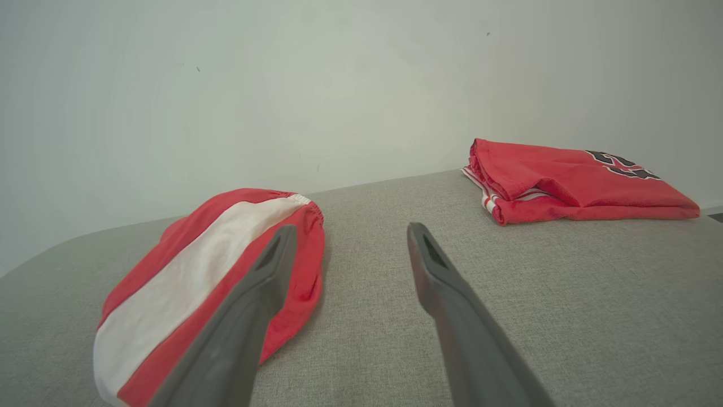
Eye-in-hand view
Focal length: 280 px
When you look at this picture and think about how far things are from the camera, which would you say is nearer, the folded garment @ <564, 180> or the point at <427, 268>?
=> point at <427, 268>
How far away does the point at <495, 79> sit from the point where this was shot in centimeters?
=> 54.6
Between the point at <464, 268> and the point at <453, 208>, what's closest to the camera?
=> point at <464, 268>
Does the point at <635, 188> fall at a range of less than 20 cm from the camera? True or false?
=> false
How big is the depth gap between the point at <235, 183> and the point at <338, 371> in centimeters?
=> 46.1
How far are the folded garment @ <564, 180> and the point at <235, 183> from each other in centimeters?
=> 63.2
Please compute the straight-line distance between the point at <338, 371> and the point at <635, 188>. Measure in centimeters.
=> 35.3
